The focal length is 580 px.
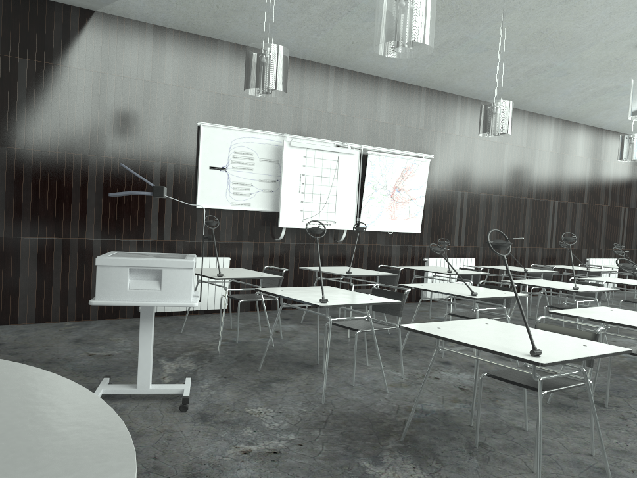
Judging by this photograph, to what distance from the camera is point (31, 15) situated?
5.77 m

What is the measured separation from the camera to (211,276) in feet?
16.9

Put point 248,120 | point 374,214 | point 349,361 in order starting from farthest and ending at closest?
point 374,214
point 248,120
point 349,361

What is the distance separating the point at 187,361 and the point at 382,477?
237cm

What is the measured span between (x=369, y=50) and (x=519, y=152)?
3.89 metres

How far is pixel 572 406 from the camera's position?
13.3 ft

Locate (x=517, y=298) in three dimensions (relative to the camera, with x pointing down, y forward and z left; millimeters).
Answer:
(265, 2614, -888)

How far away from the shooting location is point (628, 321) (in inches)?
144

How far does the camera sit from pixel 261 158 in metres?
7.21

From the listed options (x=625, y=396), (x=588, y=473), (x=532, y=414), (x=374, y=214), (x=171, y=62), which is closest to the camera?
(x=588, y=473)

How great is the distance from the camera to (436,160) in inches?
354

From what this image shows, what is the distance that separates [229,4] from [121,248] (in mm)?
2886

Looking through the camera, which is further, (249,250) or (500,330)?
(249,250)

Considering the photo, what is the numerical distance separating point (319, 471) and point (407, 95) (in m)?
6.75

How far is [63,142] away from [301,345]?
10.5ft

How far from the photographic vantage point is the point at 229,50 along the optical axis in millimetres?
6980

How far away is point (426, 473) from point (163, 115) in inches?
198

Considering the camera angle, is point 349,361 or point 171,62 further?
point 171,62

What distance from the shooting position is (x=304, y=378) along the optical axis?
4397mm

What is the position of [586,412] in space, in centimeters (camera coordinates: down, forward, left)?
(116, 391, -180)

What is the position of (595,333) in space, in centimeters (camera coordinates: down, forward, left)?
(51, 313, -148)

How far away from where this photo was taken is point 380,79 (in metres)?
8.29

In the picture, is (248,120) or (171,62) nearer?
(171,62)
